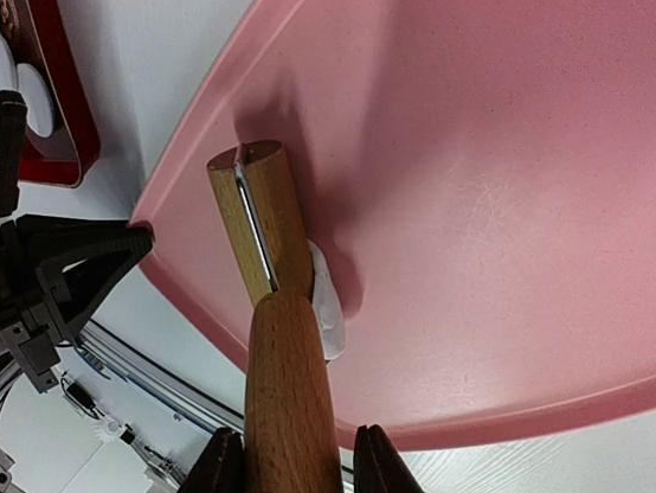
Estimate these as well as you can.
[INFO] the spot at pixel (x=94, y=475)-the spot at pixel (x=171, y=375) closer to camera: the spot at pixel (x=171, y=375)
[INFO] red tray pixel: (x=60, y=82)
[INFO] the spot at pixel (x=452, y=460) to the pink board located at (x=505, y=189) dist: 21.0 cm
[INFO] pixel of the wooden roller: (x=242, y=218)
